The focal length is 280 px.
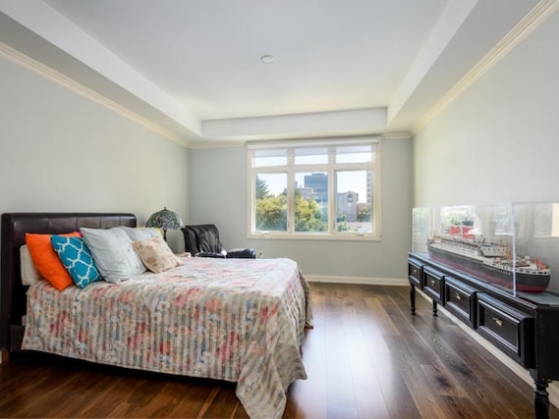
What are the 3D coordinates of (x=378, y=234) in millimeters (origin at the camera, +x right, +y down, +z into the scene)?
(1643, 411, 4721)

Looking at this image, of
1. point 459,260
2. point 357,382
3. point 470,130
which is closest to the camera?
point 357,382

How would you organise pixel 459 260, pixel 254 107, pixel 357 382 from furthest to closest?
1. pixel 254 107
2. pixel 459 260
3. pixel 357 382

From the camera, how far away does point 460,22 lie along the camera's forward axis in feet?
6.52

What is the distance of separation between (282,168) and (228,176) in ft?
3.31

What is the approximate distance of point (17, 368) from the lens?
1.97m

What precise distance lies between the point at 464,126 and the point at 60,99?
3995 mm

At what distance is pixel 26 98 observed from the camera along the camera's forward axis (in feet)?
7.41

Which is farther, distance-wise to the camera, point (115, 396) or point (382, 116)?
point (382, 116)

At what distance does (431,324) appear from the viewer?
9.93ft

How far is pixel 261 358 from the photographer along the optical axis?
1662 mm

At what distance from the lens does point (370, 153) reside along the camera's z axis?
478cm

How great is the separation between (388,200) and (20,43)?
4767 millimetres

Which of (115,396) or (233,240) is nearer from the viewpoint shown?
(115,396)

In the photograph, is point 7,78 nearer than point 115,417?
No

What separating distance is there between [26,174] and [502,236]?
368 centimetres

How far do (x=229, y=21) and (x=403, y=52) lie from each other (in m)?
1.70

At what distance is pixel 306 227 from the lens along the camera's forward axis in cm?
497

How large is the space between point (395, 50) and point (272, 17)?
1.28 meters

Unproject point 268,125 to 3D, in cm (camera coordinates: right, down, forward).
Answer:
(-19, -138, 453)

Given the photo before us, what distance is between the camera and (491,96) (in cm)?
245

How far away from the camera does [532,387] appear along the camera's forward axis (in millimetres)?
1962

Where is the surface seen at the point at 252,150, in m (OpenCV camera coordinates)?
(-0.50, -1.07, 5.05)
